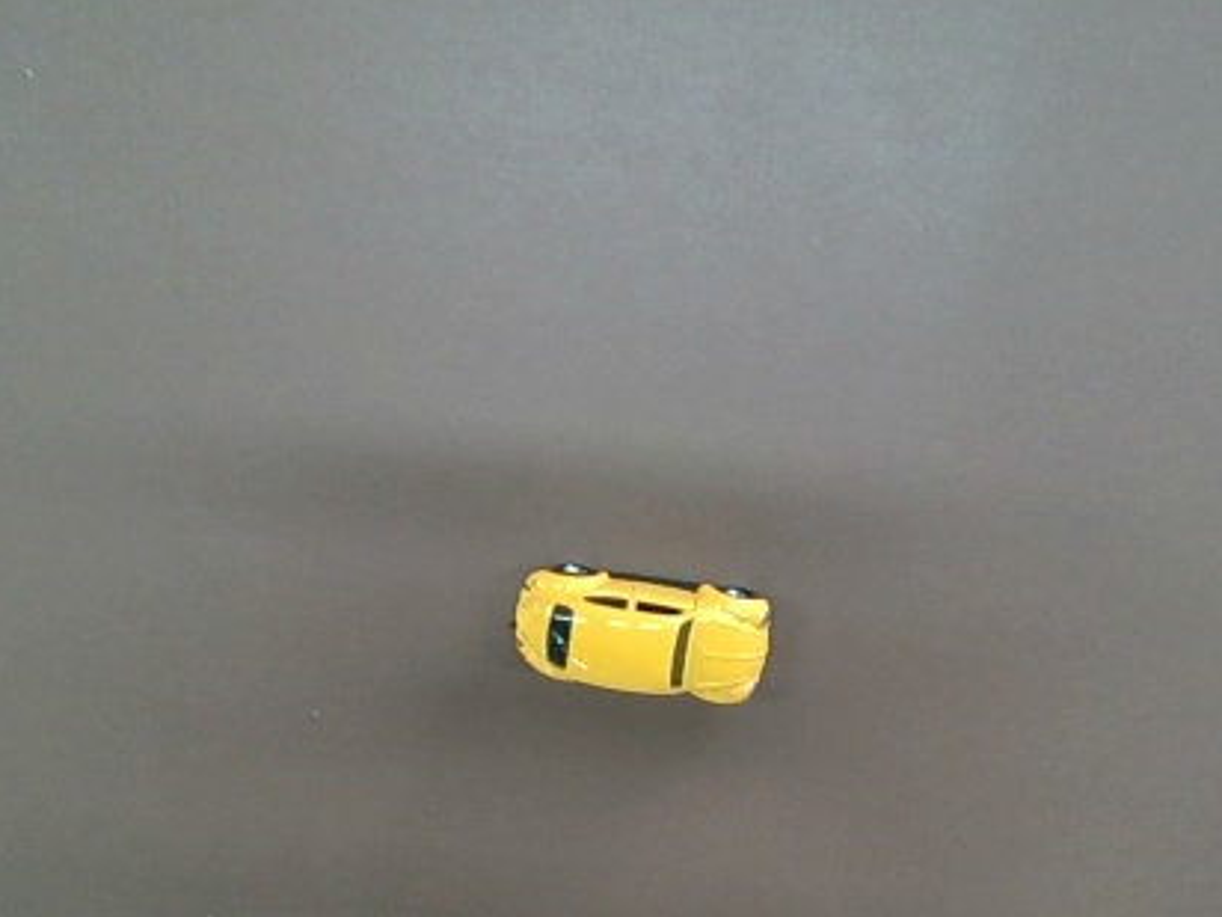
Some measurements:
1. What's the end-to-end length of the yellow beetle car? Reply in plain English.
close to 10.4cm
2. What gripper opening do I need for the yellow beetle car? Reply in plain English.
4.8cm
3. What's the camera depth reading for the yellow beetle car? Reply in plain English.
Maybe 46.1cm.
